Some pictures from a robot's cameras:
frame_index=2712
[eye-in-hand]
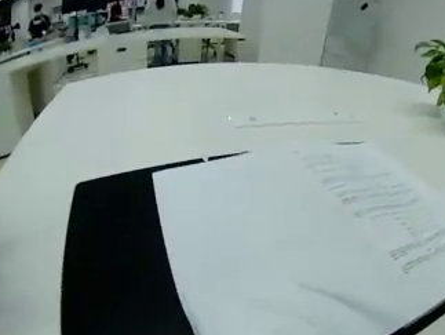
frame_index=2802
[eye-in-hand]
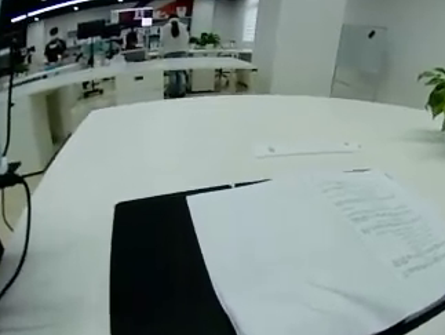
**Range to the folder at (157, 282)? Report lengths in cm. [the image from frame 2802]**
Approx. 28.5cm

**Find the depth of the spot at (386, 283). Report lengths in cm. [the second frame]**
Approx. 25.3cm

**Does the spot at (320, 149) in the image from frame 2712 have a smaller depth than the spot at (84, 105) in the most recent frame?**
Yes

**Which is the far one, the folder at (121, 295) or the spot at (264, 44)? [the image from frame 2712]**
The spot at (264, 44)

